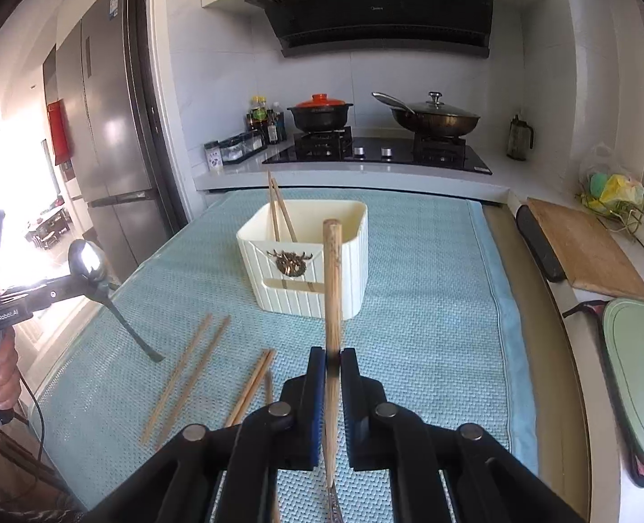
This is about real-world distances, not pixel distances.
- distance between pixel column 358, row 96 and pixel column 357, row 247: 1.081 metres
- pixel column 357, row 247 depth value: 0.322 metres
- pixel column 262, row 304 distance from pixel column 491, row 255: 0.430 metres
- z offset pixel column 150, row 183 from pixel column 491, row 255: 0.450 metres
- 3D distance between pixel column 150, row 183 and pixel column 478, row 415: 1.193 metres
